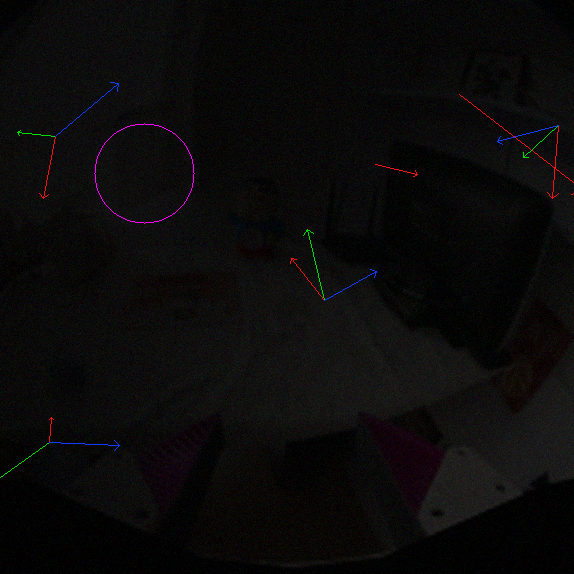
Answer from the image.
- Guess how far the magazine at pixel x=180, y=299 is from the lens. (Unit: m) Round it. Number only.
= 0.58
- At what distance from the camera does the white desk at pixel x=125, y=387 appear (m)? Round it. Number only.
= 0.37
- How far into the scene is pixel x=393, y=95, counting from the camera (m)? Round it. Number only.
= 0.64
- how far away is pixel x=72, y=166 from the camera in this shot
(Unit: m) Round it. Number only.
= 0.71
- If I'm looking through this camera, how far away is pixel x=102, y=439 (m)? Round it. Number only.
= 0.29
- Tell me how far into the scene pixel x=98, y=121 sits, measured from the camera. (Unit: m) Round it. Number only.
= 0.61
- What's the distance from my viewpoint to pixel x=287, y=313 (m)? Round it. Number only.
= 0.59
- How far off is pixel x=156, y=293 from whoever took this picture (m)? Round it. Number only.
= 0.59
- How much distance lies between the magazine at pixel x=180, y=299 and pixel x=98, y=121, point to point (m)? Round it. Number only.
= 0.66
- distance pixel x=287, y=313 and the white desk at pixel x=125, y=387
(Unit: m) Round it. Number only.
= 0.35
